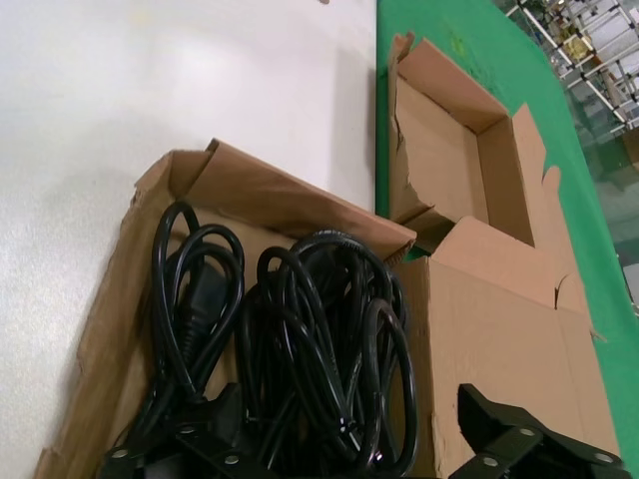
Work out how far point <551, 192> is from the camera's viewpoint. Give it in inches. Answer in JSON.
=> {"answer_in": 25.8}
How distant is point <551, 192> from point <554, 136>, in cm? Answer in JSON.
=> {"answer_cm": 19.3}
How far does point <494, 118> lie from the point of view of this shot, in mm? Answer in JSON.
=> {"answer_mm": 539}
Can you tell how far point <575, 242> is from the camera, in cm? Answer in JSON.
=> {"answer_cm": 64.0}
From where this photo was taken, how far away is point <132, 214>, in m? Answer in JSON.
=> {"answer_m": 0.219}
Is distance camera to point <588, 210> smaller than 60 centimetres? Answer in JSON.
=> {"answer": false}
